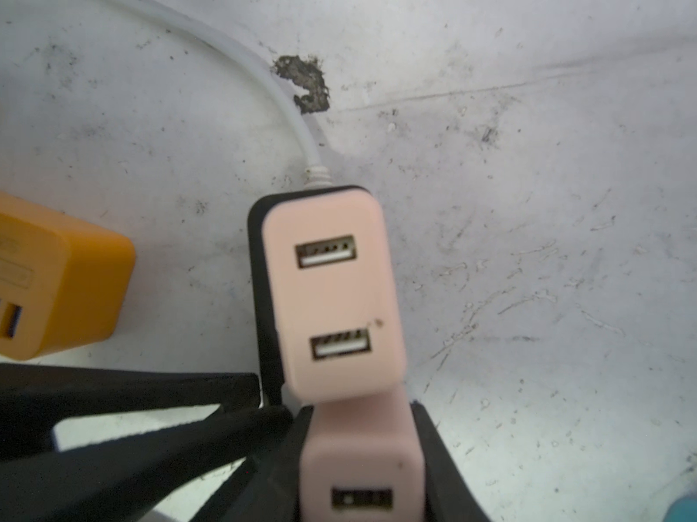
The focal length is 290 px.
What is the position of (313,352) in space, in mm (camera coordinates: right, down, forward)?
(-7, 17, 61)

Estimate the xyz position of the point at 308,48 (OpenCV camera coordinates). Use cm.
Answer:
(-1.9, -9.4, 13.8)

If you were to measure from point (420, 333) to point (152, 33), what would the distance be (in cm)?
18.6

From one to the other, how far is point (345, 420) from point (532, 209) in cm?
11.9

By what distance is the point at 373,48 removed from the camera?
13.6cm

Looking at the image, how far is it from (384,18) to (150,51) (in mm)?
113

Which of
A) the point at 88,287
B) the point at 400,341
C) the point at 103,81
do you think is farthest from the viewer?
the point at 103,81

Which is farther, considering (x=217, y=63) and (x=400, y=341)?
(x=217, y=63)

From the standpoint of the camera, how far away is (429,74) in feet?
0.439

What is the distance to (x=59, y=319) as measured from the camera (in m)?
0.119

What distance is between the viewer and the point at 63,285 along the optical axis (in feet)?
0.380

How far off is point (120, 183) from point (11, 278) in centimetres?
5.4

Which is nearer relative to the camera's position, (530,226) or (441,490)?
(441,490)

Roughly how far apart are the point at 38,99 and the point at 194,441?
17.7 cm

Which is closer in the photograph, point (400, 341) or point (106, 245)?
point (400, 341)

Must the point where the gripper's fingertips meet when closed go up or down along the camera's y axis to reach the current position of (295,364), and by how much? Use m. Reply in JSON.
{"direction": "up", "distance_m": 0.028}

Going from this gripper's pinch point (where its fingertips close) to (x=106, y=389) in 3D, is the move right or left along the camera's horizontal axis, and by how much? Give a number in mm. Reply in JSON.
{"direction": "left", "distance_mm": 76}

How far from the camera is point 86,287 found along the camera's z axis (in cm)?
12.5

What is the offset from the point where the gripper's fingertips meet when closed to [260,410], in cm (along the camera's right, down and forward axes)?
(-3.1, -0.2, 0.3)

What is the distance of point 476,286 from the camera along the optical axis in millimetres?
133

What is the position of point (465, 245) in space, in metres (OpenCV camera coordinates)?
(0.054, -0.007, 0.133)

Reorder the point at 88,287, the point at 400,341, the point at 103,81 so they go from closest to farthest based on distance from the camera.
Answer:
the point at 400,341 → the point at 88,287 → the point at 103,81

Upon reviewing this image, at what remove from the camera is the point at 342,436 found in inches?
2.46

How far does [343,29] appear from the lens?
0.136 meters

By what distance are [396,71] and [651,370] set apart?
17.1 centimetres

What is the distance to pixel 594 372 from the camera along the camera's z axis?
0.424ft

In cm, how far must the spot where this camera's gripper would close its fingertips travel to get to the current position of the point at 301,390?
4.3
